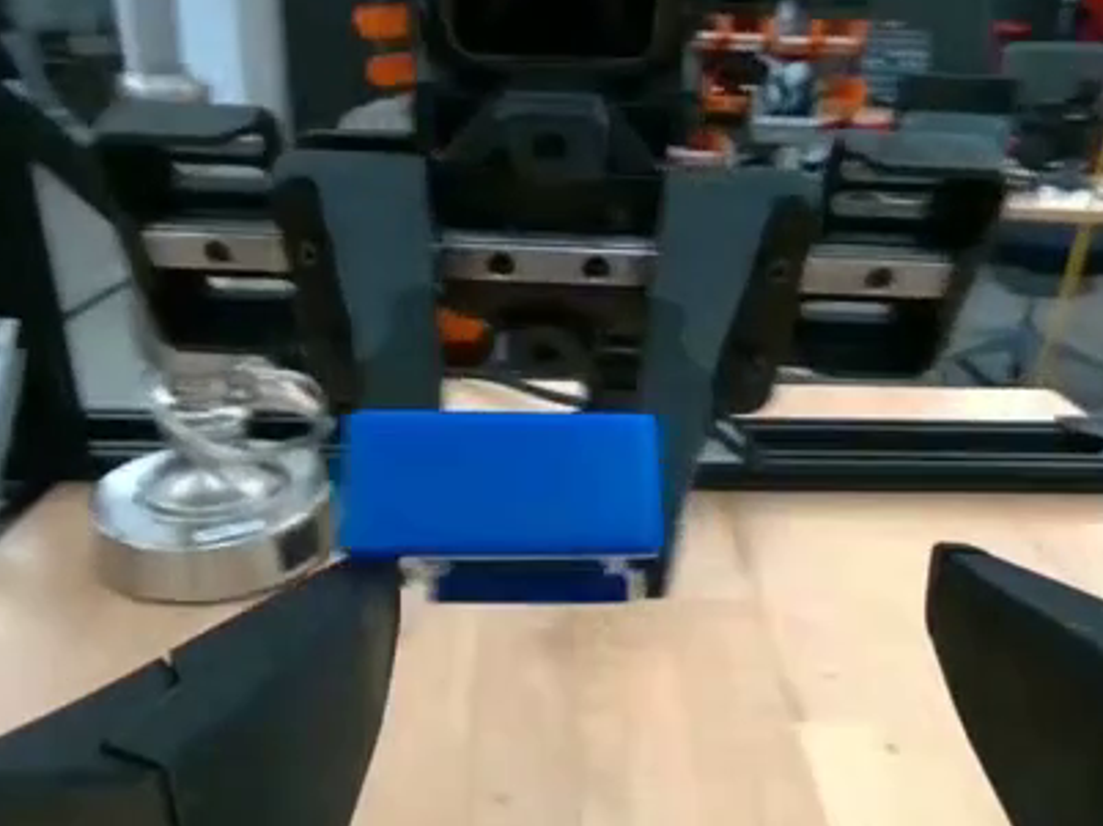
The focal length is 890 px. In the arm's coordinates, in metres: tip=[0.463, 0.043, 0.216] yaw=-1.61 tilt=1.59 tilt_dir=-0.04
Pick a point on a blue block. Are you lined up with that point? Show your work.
Blue block: pixel (470, 484)
Where the gripper would land, going straight down: (660, 578)
Offset right in the picture: about -0.022 m
Offset up in the picture: about -0.004 m
Picture right, in the arm's axes = (cos(yaw), sin(yaw)) = (cos(-1.61), sin(-1.61)) = (-0.039, -0.999)
Picture up, in the arm's axes = (-sin(yaw), cos(yaw)) = (0.999, -0.039)
Move = offset right * picture right + offset up * picture up = -0.022 * (-0.039, -0.999) + (-0.004) * (0.999, -0.039) = (-0.003, 0.022) m
Target = tip + move = (0.463, 0.043) + (-0.003, 0.022) = (0.460, 0.065) m
Length of the move = sqrt((-0.003)^2 + 0.022^2) = 0.022 m
Lined up (within 0.02 m)? 0.022 >= 0.02, so no
